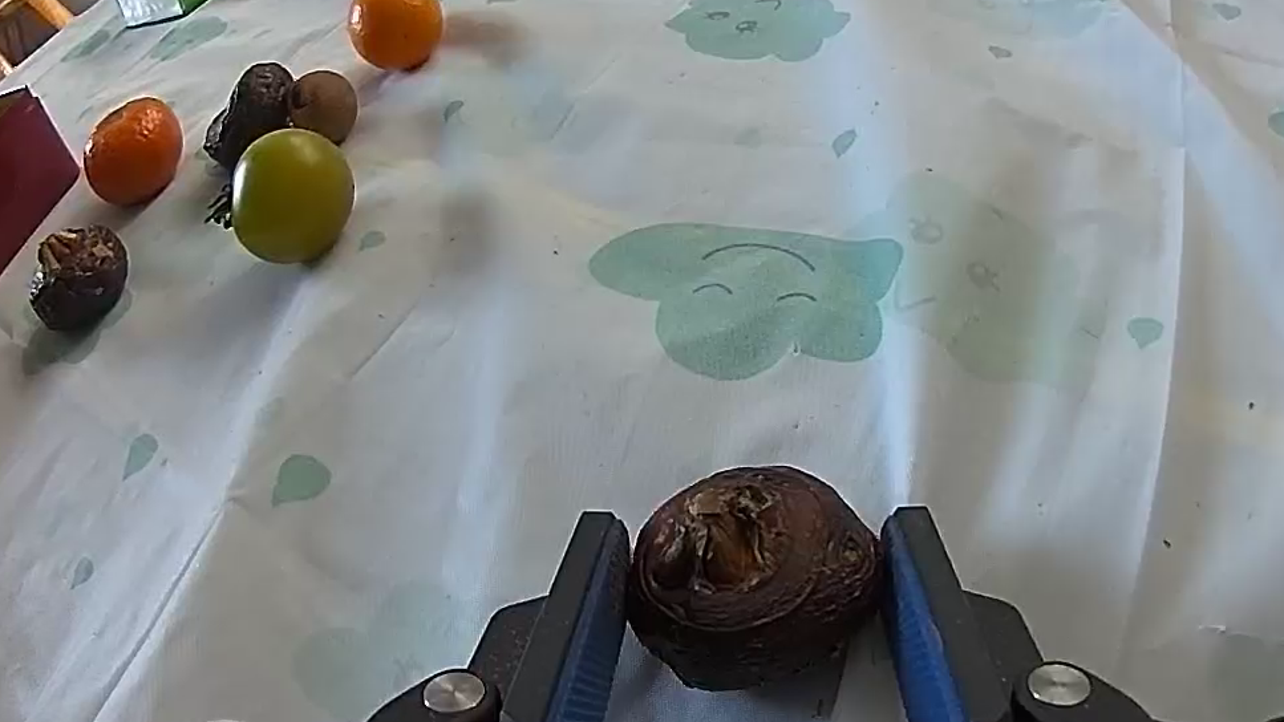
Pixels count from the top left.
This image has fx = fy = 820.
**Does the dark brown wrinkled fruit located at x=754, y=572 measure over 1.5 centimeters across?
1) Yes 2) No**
1) Yes

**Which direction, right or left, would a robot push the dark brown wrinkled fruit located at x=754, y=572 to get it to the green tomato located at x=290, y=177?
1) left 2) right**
1) left

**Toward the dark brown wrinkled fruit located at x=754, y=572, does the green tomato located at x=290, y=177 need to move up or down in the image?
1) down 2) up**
1) down

